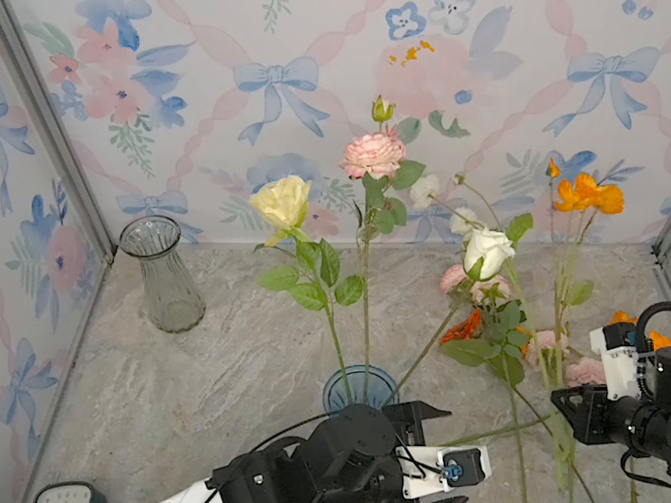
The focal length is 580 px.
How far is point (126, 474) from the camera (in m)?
0.920
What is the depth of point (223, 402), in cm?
100.1
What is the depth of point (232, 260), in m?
1.215
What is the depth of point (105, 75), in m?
0.971
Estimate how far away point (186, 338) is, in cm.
108.5
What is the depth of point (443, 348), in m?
1.048
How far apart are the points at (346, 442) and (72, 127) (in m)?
0.855
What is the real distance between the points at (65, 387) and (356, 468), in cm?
79.0
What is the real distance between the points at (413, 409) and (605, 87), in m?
0.716
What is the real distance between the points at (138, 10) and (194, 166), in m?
0.292
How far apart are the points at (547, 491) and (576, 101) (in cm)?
65.9
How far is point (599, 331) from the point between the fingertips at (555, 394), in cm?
12.0
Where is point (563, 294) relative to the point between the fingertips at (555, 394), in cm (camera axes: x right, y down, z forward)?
2.8, -13.8, 4.4
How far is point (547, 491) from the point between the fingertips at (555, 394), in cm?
20.1
